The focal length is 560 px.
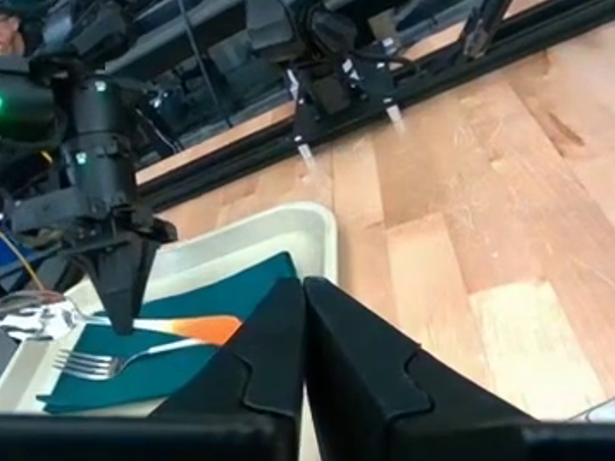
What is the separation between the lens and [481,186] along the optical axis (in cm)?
46.4

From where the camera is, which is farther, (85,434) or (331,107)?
(331,107)

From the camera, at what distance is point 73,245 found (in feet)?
1.326

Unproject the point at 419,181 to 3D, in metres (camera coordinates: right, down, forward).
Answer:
(0.096, -0.044, 0.507)

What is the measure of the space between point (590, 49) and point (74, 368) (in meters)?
0.563

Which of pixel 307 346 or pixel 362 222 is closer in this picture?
pixel 307 346

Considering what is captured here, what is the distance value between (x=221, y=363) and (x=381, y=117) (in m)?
0.594

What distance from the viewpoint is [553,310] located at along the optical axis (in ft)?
1.123

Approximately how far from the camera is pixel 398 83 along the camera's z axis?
0.643m

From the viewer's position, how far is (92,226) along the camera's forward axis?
399mm

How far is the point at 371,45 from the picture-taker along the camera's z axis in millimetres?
698

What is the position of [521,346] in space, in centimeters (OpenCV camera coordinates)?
(11.8, 6.5, 33.3)

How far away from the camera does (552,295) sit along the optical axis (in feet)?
1.154

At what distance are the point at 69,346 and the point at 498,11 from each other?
0.550 m

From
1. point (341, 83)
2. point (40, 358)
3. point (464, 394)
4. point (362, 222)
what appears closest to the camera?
point (464, 394)

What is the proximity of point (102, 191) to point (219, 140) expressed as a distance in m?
0.421

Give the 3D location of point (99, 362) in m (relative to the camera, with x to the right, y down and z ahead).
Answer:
(-0.188, 0.119, 0.483)

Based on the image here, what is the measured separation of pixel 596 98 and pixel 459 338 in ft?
0.859

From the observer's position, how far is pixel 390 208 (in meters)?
0.494

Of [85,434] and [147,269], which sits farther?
[147,269]

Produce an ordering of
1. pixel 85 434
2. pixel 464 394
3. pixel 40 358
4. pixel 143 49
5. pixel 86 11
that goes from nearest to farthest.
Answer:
pixel 85 434 < pixel 464 394 < pixel 86 11 < pixel 40 358 < pixel 143 49

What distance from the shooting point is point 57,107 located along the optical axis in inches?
16.38

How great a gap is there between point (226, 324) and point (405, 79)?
0.359 m
